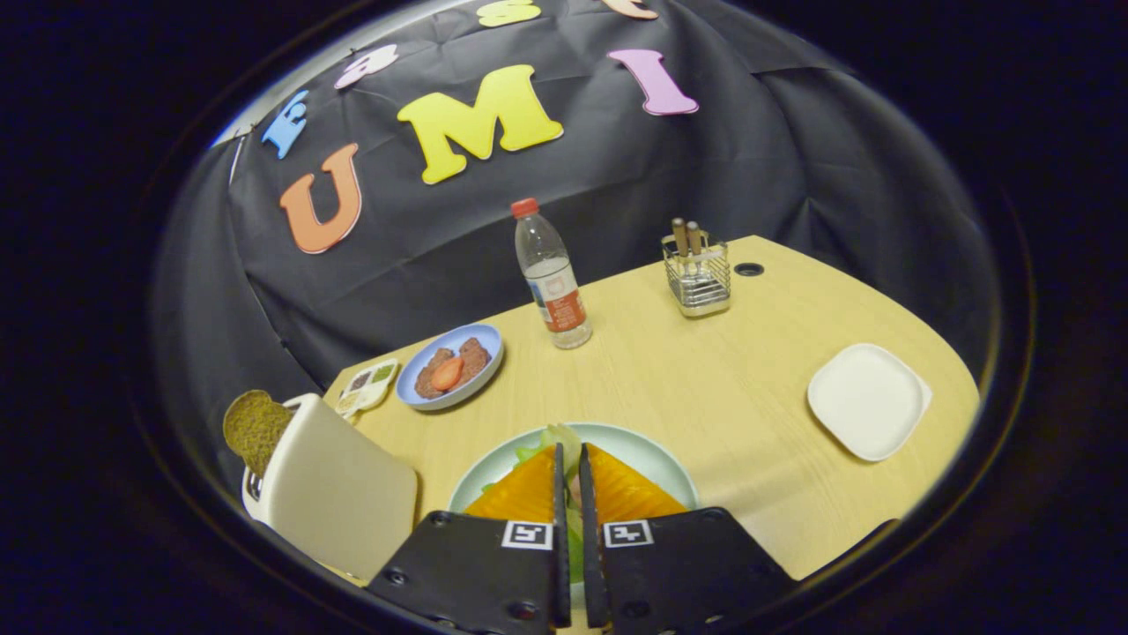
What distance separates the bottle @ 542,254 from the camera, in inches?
13.5 inches
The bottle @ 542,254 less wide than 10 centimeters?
yes
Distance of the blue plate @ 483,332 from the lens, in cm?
50.1 centimeters
